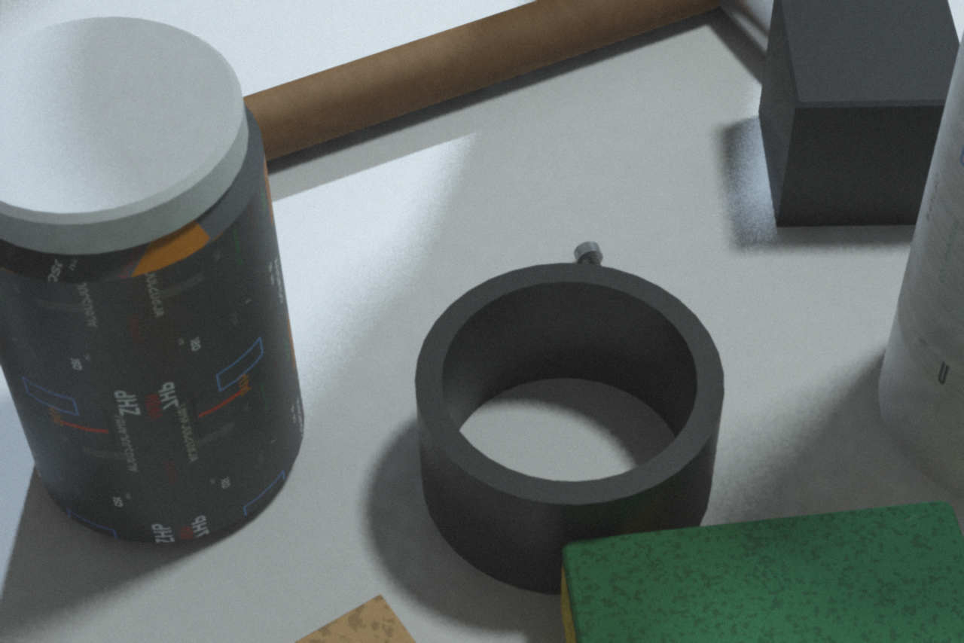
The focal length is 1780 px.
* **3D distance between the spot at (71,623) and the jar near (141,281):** 0.13 m
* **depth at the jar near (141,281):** 0.46 m
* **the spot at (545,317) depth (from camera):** 0.57 m
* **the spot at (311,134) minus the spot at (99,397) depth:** 0.16 m
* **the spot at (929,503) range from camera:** 0.52 m
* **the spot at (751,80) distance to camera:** 0.68 m
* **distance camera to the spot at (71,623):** 0.53 m
